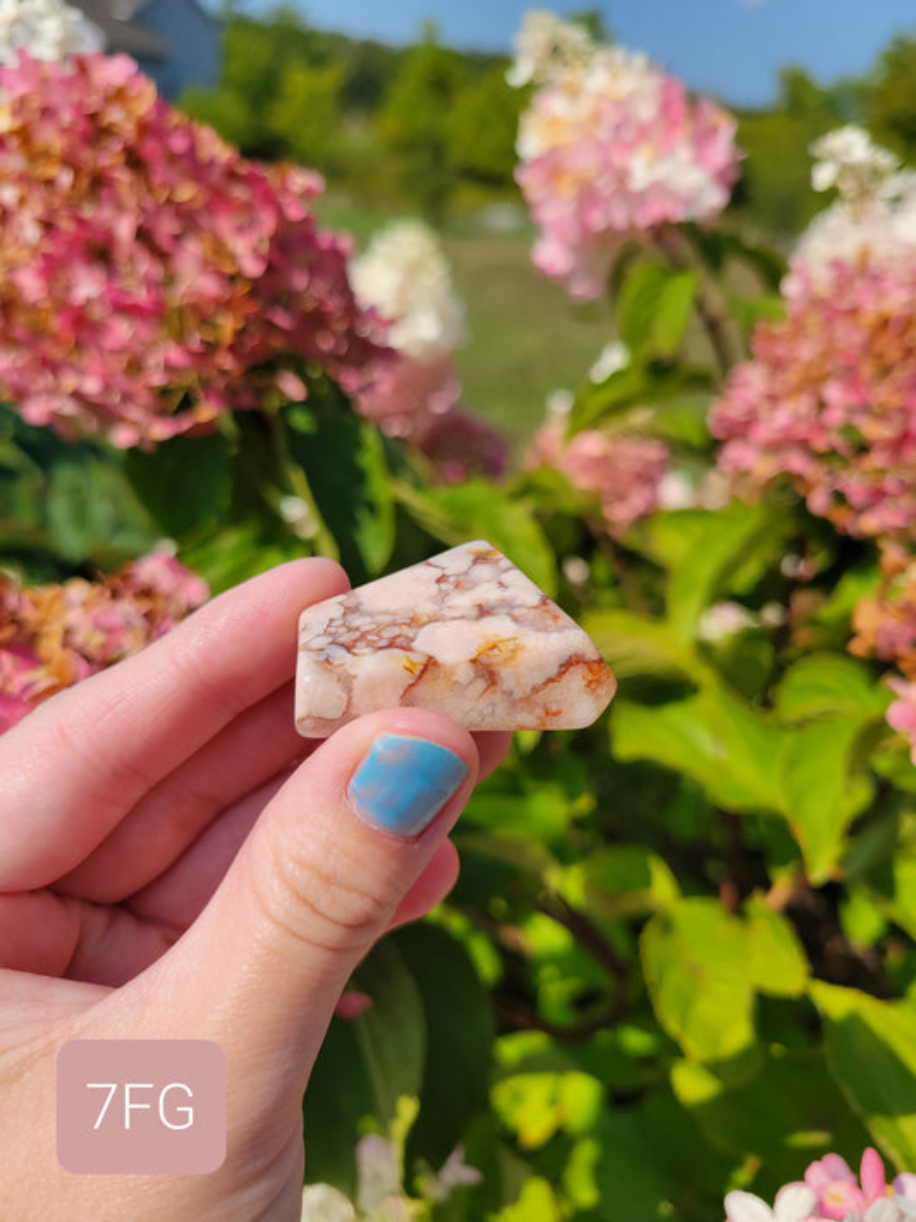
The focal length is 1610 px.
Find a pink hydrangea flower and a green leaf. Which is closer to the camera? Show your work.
Pink hydrangea flower: pixel (616, 160), depth ≈ 77.6 cm
Green leaf: pixel (365, 1068), depth ≈ 63.1 cm
Depths: 63.1 < 77.6
Closer to the camera: green leaf
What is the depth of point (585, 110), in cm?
80.2
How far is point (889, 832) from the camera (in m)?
0.702
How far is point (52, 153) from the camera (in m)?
0.642
